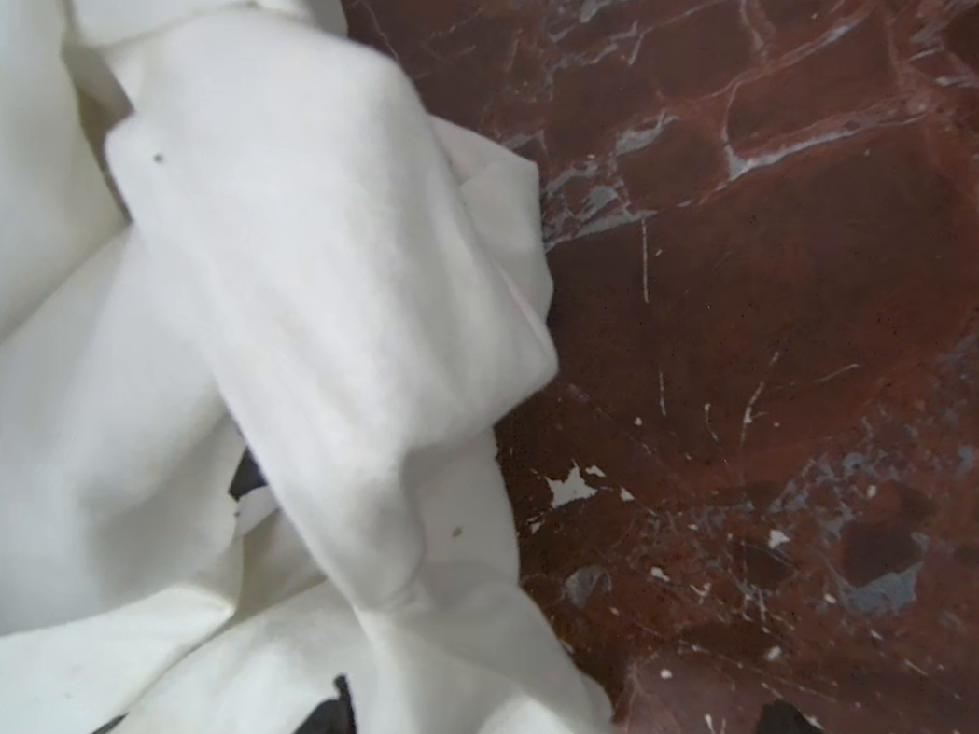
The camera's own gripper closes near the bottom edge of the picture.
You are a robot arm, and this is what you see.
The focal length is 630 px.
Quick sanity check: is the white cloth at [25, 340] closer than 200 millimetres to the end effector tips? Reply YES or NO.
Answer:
YES
